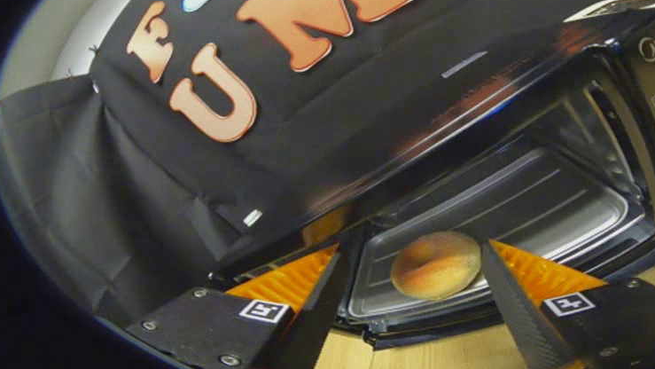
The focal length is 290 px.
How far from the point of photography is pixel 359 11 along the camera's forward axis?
51.8 cm

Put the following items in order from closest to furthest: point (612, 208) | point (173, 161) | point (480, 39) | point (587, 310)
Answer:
point (587, 310) → point (612, 208) → point (480, 39) → point (173, 161)

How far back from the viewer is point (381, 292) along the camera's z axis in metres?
0.252

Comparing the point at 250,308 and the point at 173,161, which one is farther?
the point at 173,161

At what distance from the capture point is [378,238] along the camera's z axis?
0.357 m

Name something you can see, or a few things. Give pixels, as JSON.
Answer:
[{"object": "metal tray", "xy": [546, 207]}, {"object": "black toaster oven", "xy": [546, 82]}]

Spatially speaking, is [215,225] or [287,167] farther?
[215,225]

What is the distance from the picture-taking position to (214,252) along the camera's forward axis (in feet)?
3.359

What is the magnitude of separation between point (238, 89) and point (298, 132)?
0.694 feet

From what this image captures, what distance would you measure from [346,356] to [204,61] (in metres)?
0.811

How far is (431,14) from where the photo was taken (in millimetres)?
479

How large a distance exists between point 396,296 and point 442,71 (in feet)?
1.755

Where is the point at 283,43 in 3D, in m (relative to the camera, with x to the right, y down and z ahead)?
(-0.126, -0.368, 0.606)

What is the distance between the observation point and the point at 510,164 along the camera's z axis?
24.9cm

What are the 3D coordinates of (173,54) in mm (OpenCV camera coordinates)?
(-503, -403, 704)

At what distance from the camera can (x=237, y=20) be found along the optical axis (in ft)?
1.969

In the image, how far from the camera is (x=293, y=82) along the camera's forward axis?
0.658 m

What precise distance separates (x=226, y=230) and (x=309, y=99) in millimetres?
682
